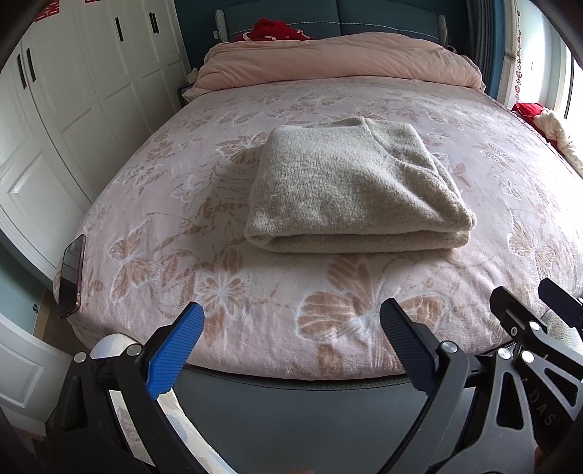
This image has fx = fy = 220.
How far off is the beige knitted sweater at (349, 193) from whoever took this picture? about 21.2 centimetres
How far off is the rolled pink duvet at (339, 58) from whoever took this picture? about 76.3 centimetres
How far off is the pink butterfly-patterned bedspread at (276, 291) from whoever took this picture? about 22.0 centimetres
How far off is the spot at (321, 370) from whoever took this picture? about 18.2 centimetres
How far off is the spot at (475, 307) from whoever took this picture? about 17.7 centimetres
